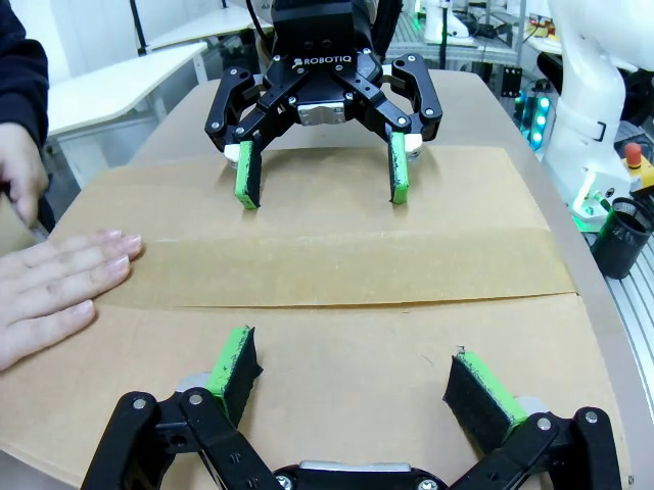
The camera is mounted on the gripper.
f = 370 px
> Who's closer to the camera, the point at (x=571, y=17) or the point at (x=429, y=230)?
point at (x=429, y=230)
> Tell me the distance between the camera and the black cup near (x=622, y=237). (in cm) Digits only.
41.8
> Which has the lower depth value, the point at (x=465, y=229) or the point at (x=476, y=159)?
point at (x=465, y=229)
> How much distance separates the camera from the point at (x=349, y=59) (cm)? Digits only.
22.6
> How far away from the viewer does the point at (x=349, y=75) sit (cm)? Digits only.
22.1
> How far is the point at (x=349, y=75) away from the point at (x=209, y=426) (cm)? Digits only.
21.4
